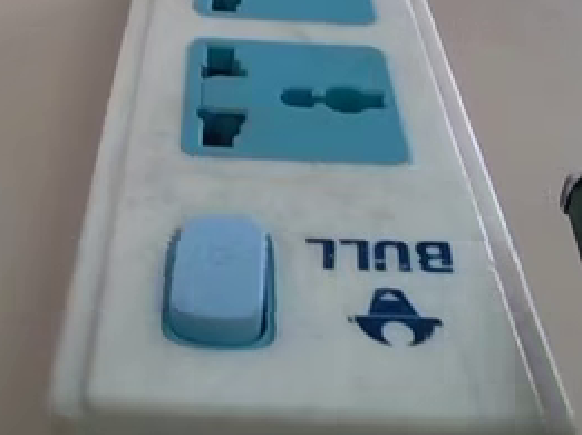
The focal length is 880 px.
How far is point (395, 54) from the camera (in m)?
0.141
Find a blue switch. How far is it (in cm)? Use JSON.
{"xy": [221, 255], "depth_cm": 9.7}
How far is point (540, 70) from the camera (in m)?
0.201
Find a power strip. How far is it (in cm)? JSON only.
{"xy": [306, 366], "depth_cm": 9.0}
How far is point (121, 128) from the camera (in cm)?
12.3
